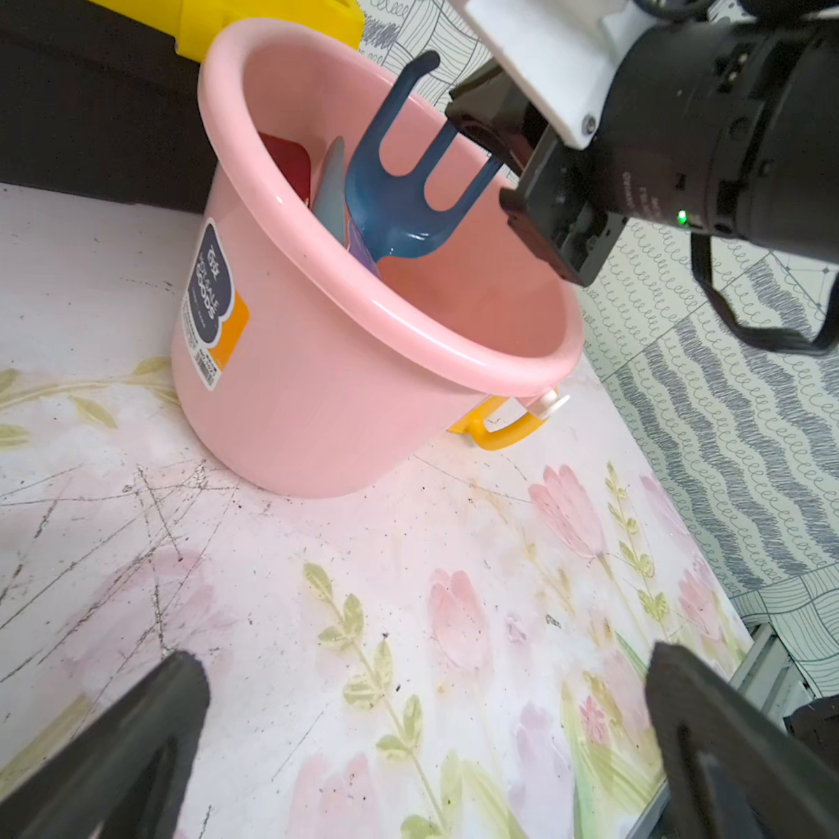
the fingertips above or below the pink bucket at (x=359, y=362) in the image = Below.
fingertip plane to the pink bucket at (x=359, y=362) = 12 cm.
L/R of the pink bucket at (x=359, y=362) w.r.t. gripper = Left.
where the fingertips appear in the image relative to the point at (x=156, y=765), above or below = Above.
